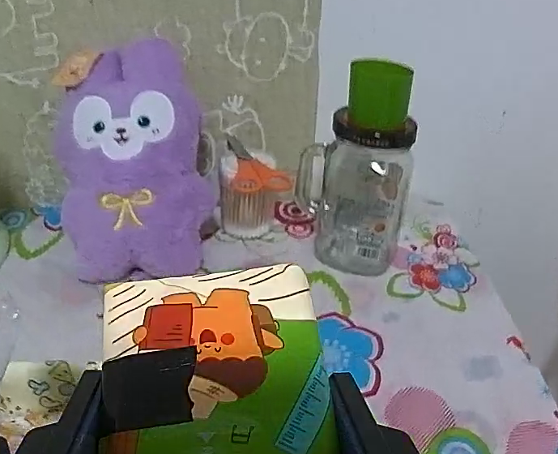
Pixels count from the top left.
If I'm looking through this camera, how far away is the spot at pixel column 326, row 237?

45.6 cm

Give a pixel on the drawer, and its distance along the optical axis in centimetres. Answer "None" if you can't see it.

None

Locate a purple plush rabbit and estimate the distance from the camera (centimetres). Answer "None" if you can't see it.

column 128, row 163, 40.6 cm

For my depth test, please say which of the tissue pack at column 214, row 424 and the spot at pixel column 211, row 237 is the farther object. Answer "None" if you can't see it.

The spot at pixel column 211, row 237

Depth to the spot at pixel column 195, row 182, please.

44.1 cm

